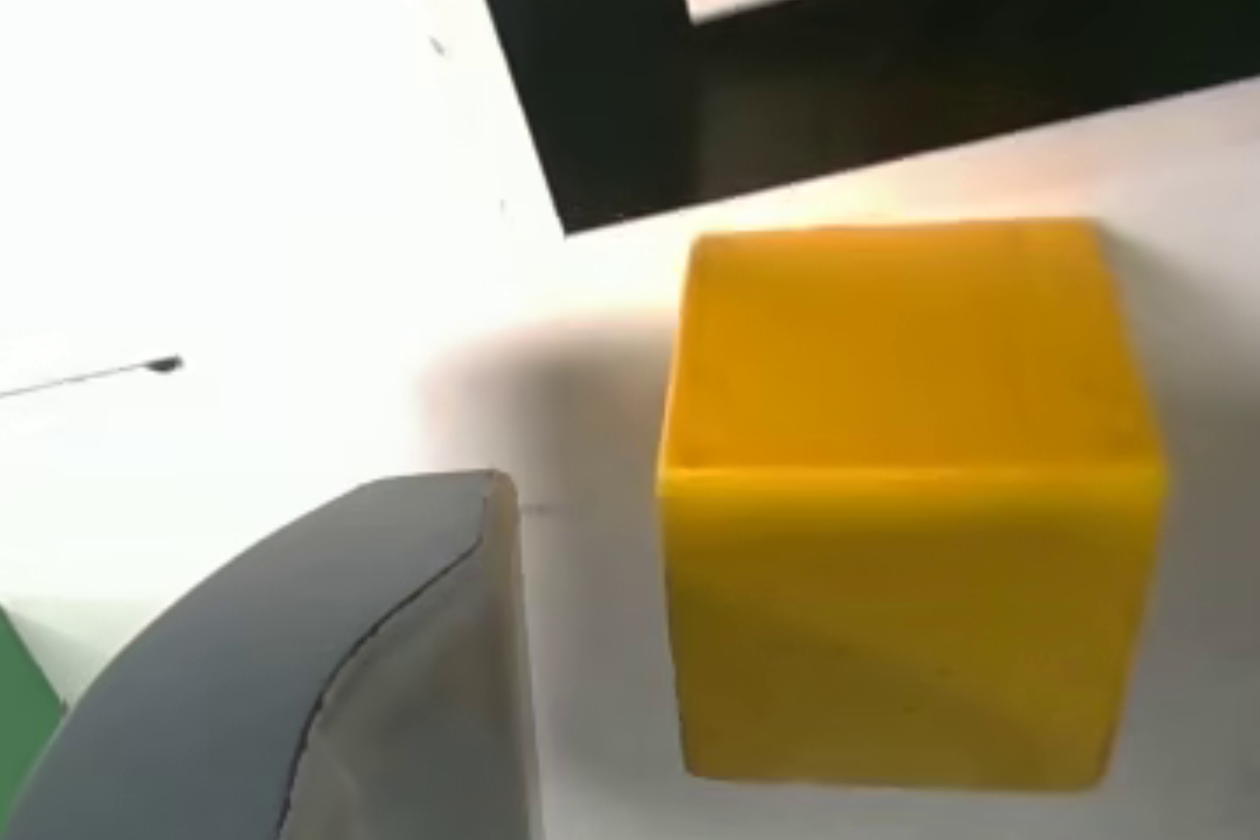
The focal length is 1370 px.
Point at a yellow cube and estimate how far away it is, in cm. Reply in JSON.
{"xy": [908, 505], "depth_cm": 10.8}
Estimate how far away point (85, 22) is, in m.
0.14
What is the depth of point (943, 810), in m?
0.20
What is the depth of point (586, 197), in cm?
14.0
